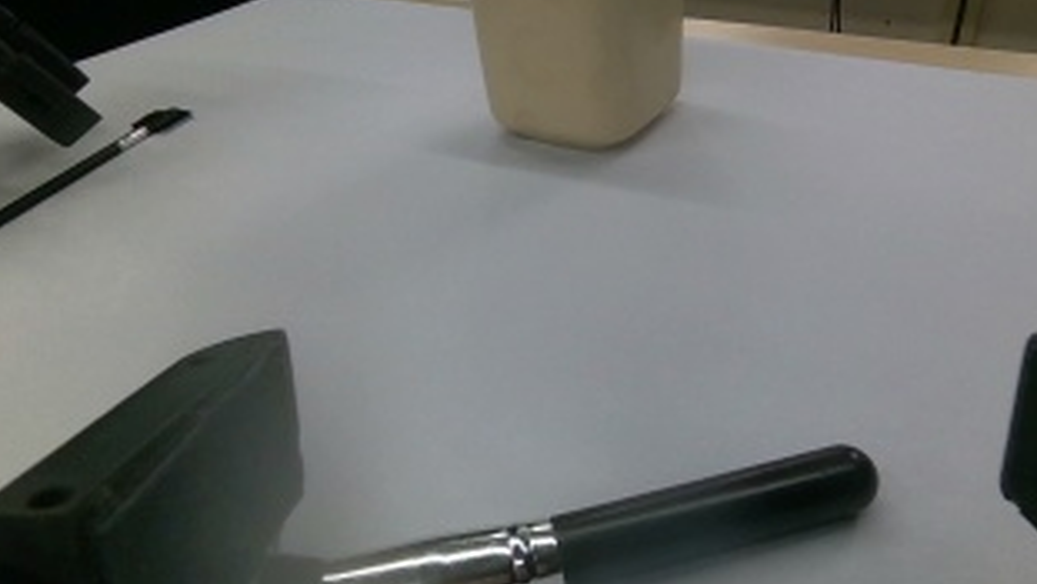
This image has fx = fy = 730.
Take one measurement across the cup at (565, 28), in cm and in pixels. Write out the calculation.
True size ≈ 9.6 cm
Endpoints: (478, 28), (681, 28)
Size in the image = 681 - 478 = 203 px
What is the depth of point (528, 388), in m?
0.225
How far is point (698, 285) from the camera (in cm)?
26.0
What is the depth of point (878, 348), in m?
0.226
